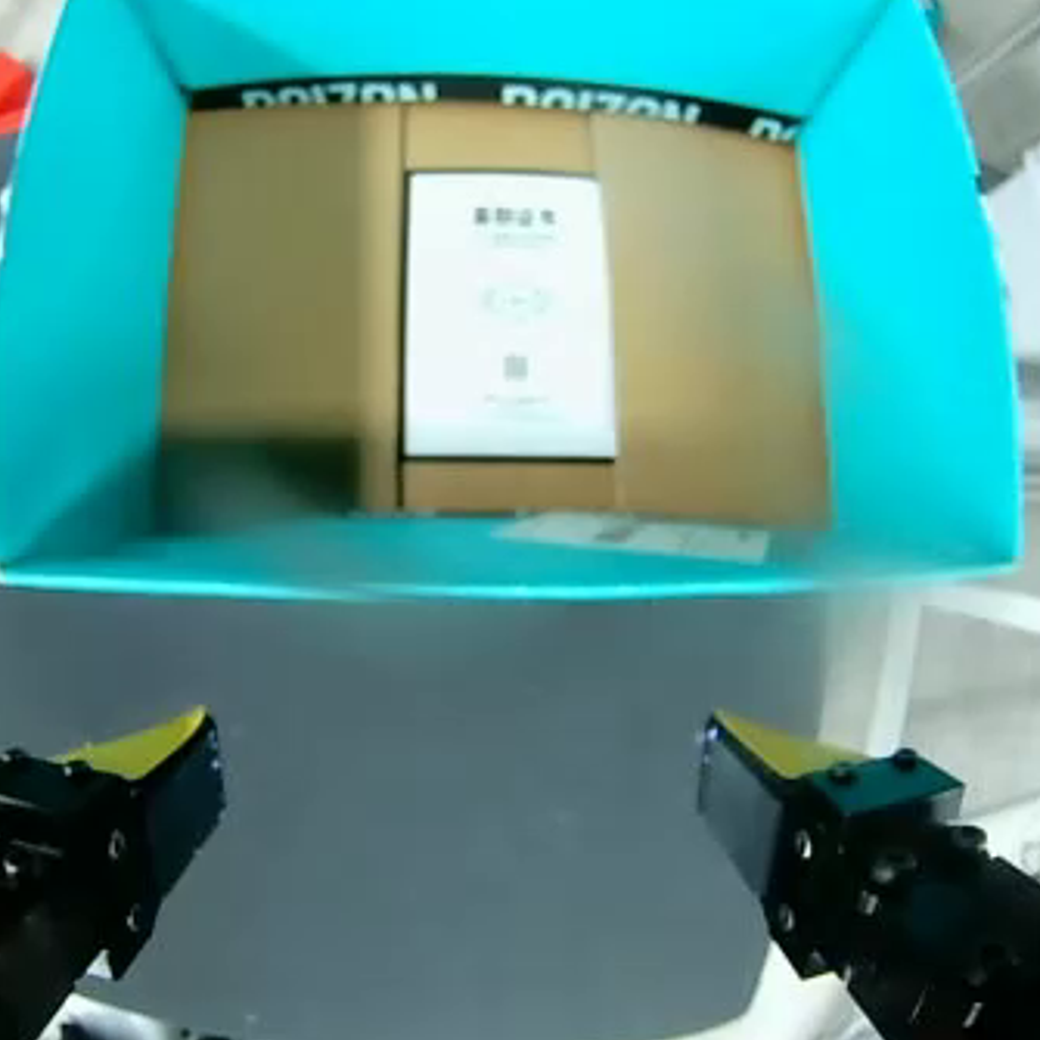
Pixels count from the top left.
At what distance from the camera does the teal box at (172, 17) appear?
24.8cm from the camera.

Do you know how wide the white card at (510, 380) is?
Close to 11.0cm.

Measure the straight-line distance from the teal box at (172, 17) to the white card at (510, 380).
Somewhere around 27.5cm.

